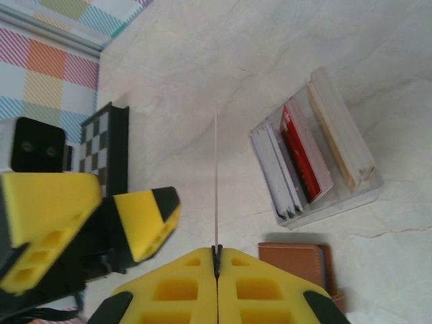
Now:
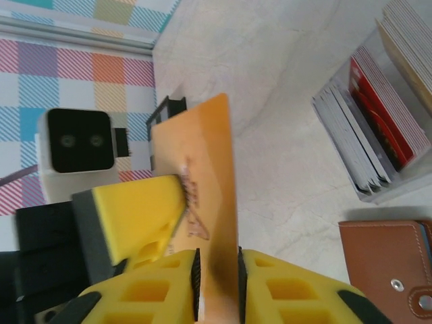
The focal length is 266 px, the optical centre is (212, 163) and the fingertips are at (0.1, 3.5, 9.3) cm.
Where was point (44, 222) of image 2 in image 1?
out of view
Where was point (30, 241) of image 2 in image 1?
out of view
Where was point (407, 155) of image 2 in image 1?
[316, 190]
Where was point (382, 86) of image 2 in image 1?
[304, 132]
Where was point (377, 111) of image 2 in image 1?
[299, 151]
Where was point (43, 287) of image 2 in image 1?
out of view
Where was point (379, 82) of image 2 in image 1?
[303, 128]
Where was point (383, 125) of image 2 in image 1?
[302, 164]
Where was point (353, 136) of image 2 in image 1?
[279, 169]
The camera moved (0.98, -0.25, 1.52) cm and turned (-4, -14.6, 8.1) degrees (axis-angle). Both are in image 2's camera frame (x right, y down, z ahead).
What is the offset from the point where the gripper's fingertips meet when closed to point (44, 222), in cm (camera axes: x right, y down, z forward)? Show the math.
Match in image 1: out of view, so can't triangulate
Depth by eye ≈ 14.1 cm
Right of the camera = (x − centre x) × depth ÷ focal length = (44 − 212) × 14.1 ÷ 266 = -8.9 cm
Down from the camera = (y − centre y) × depth ÷ focal length = (222 − 163) × 14.1 ÷ 266 = 3.1 cm
Offset = (right, down, depth) − fingertips = (-8.9, 3.1, 14.1) − (0.1, 3.5, 9.3) = (-9.0, -0.4, 4.8) cm
Between the fingers? no
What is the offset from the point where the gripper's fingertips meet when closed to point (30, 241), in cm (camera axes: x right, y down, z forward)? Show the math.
Match in image 1: out of view, so can't triangulate
Depth by eye ≈ 13.4 cm
Right of the camera = (x − centre x) × depth ÷ focal length = (30 − 212) × 13.4 ÷ 266 = -9.2 cm
Down from the camera = (y − centre y) × depth ÷ focal length = (241 − 163) × 13.4 ÷ 266 = 3.9 cm
Offset = (right, down, depth) − fingertips = (-9.2, 3.9, 13.4) − (0.1, 3.5, 9.3) = (-9.3, 0.4, 4.1) cm
Between the fingers? no
